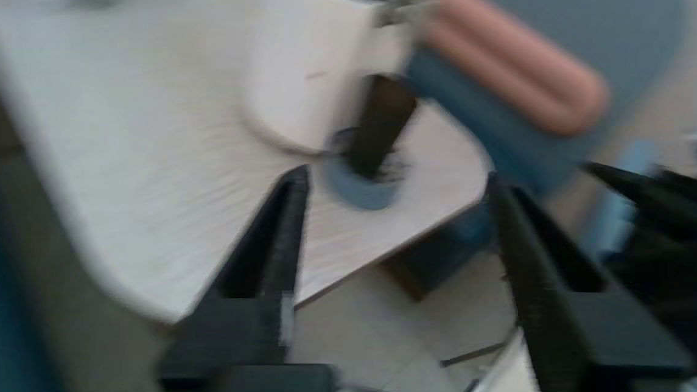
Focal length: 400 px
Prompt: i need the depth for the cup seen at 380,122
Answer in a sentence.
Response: The depth is 47.4 cm.

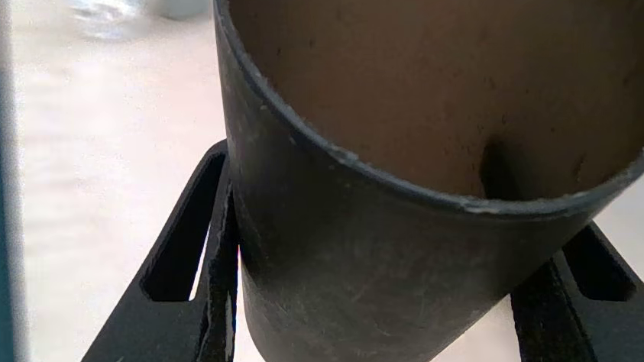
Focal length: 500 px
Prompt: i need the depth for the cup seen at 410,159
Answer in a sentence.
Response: The depth is 18.9 cm.

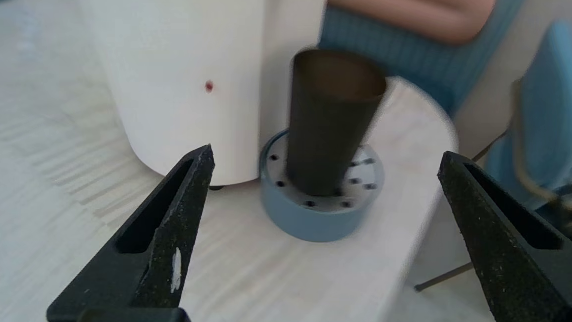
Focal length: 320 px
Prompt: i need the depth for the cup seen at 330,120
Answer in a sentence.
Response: The depth is 23.3 cm.

